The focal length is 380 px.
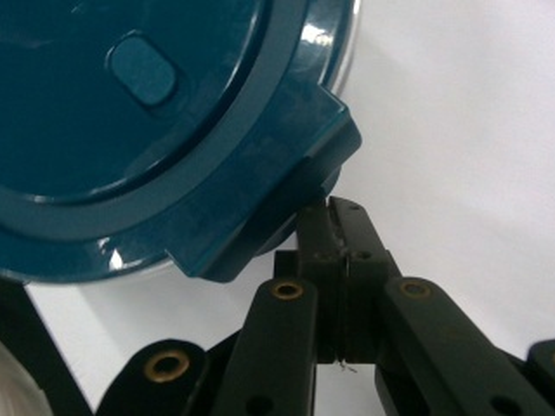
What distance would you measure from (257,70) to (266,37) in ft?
0.04

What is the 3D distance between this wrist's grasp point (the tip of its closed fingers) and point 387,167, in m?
0.05

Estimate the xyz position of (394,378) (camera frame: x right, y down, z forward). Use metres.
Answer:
(0.022, 0.033, 0.071)

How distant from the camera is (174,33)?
3.97 inches

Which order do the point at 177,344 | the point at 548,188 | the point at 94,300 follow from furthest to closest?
the point at 94,300, the point at 548,188, the point at 177,344

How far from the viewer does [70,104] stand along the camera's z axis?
0.11 m

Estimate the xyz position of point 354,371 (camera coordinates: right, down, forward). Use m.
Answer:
(0.028, 0.060, 0.136)

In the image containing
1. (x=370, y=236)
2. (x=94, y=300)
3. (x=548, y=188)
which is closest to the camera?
(x=370, y=236)

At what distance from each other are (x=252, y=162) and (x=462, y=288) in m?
0.10

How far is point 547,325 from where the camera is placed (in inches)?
4.67

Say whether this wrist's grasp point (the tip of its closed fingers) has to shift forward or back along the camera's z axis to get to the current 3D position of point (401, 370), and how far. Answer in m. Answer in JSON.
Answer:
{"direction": "back", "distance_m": 0.043}

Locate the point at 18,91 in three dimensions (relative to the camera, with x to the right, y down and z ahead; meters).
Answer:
(-0.078, -0.035, 0.116)

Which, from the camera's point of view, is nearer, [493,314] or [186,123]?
[186,123]

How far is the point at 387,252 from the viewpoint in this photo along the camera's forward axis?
0.09m

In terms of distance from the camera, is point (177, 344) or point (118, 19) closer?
point (177, 344)

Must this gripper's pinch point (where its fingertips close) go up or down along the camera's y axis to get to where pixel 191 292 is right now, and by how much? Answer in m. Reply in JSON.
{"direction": "down", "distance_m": 0.028}

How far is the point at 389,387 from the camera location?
7.1cm

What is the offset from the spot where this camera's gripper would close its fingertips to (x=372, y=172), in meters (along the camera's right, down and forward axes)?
(0.023, -0.022, 0.034)

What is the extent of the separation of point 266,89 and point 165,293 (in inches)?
4.71

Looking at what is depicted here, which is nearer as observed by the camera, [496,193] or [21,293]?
[496,193]

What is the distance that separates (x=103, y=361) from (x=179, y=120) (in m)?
0.13

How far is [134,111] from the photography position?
0.10 m

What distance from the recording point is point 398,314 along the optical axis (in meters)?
0.07

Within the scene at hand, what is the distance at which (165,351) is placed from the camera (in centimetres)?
6.0

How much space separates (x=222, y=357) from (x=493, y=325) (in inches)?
4.08

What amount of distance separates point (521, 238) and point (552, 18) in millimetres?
81

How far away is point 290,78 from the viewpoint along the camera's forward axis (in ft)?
0.25
